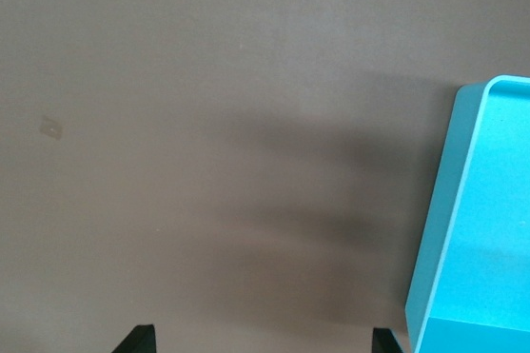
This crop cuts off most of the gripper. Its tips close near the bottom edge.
Operator question: is the blue box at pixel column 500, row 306 on the right of the gripper? Reply YES or NO.
Answer: YES.
Please estimate how far the blue box lies ahead of the gripper tips along its pointing axis. [millimetres] Just the number.
Answer: 308
